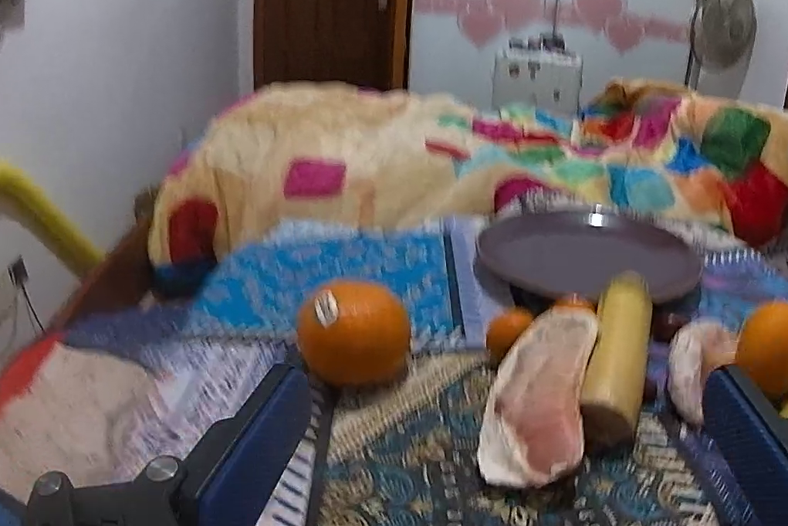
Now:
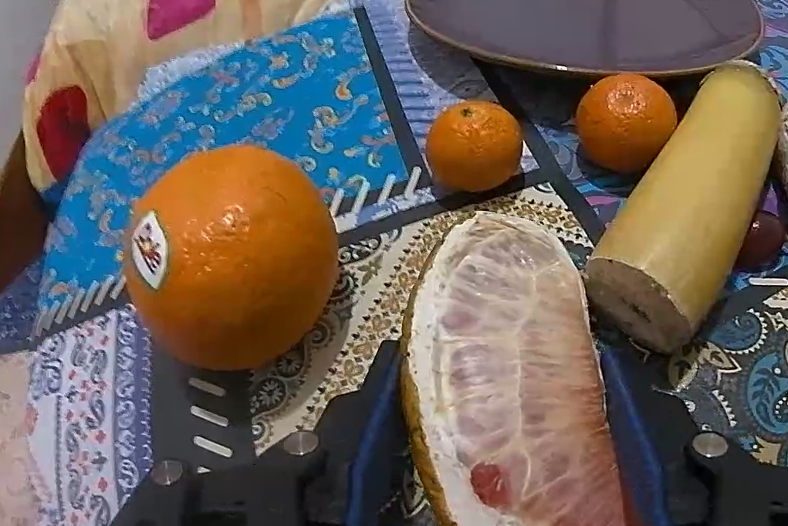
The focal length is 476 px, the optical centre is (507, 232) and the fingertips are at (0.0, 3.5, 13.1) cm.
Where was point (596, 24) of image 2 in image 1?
[595, 271]
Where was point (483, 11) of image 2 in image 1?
[525, 256]
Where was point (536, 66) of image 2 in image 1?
[547, 291]
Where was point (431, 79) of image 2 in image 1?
[481, 289]
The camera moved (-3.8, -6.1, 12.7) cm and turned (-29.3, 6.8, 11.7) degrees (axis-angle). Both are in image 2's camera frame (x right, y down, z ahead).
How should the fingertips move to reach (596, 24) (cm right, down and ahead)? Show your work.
Match in image 1: (595, 271)
Lens distortion: too large to triangulate
Depth by eye: about 22.9 cm
Right of the camera: about 4.7 cm
Down from the camera: about -10.9 cm
From the fingertips = (right, down, depth) - fingertips = (4.7, -10.9, 22.9) - (0.0, 3.5, 13.1) = (4.7, -14.4, 9.8) cm
Between the fingers? no
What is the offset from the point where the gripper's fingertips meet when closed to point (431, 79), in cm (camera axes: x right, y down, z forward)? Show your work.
Match in image 1: (481, 289)
Lens distortion: too large to triangulate
Depth by eye: about 21.1 cm
Right of the camera: about -3.6 cm
Down from the camera: about -7.1 cm
From the fingertips = (right, down, depth) - fingertips = (-3.6, -7.1, 21.1) - (0.0, 3.5, 13.1) = (-3.6, -10.6, 8.0) cm
Between the fingers? no
